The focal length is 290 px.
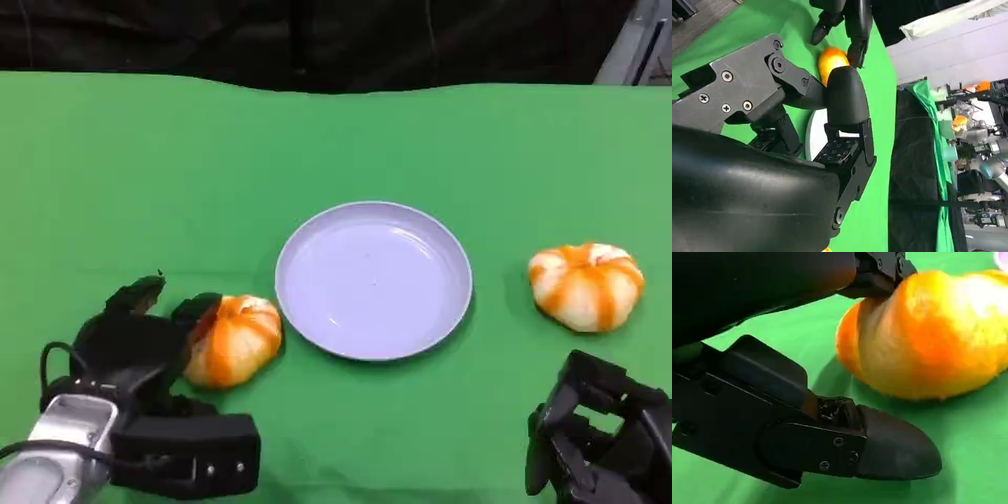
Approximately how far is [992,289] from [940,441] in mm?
66

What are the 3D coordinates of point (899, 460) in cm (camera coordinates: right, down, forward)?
(1.8, 2.6, 9.0)

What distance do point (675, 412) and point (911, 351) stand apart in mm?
78

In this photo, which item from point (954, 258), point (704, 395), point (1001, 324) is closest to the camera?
point (704, 395)

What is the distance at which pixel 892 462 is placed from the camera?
90 millimetres

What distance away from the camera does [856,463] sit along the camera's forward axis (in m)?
0.088

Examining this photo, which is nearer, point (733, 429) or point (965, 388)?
point (733, 429)

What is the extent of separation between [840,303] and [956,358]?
0.208 meters

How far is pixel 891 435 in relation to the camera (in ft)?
0.301

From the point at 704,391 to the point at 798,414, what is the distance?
2.5 centimetres

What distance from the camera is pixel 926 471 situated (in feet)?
0.304

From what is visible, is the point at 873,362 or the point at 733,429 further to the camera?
the point at 873,362

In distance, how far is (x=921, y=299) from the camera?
10.6cm

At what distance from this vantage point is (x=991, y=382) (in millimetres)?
130

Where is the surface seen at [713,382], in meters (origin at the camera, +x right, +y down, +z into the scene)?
(-0.033, 0.001, 0.078)

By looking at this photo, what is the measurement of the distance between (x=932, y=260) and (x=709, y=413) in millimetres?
302

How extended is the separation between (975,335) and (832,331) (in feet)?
0.501

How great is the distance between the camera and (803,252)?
7.2cm

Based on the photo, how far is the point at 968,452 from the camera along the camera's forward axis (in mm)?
107

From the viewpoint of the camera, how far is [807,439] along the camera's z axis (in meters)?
0.084

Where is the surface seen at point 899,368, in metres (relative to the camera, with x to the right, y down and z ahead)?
(0.024, -0.004, 0.114)

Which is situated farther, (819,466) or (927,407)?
(927,407)

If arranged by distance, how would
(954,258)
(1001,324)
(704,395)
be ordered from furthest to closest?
(954,258) → (1001,324) → (704,395)
